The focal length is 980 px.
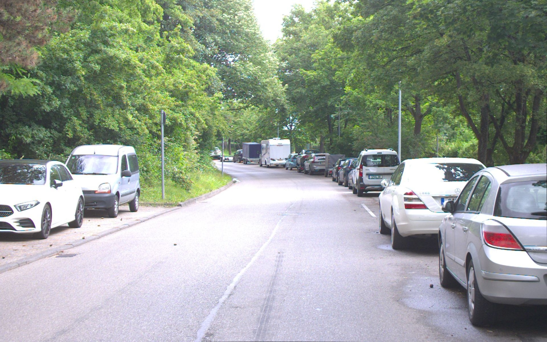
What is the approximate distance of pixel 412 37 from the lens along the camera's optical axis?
107 ft

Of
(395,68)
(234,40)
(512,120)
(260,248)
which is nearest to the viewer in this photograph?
(260,248)

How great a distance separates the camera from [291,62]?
7540 cm

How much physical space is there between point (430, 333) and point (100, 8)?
2552 cm

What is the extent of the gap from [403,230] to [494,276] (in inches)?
297

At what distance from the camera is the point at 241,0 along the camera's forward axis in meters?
65.6

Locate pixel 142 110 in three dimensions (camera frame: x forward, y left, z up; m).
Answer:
(31.84, 4.22, 1.86)

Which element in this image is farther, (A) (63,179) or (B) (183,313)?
(A) (63,179)

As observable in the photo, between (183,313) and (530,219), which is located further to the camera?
(183,313)

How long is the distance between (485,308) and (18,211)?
10.6m

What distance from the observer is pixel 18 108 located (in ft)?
99.0

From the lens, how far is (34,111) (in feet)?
101

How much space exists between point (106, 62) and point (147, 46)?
20.1ft

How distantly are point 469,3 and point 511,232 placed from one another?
1182 centimetres

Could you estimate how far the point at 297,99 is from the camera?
251 ft

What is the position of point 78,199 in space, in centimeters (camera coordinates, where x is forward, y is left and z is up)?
(1964, 389, -64)

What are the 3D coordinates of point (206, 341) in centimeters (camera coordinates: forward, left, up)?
(805, 54, -142)

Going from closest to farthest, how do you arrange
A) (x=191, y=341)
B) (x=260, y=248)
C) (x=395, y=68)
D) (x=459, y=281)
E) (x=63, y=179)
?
(x=191, y=341) → (x=459, y=281) → (x=260, y=248) → (x=63, y=179) → (x=395, y=68)

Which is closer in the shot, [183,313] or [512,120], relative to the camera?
[183,313]

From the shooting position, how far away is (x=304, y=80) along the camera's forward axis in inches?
3024

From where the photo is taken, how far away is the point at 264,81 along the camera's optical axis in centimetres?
6483

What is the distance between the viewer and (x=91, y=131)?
30.6 m

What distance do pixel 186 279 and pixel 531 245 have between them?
5228 mm
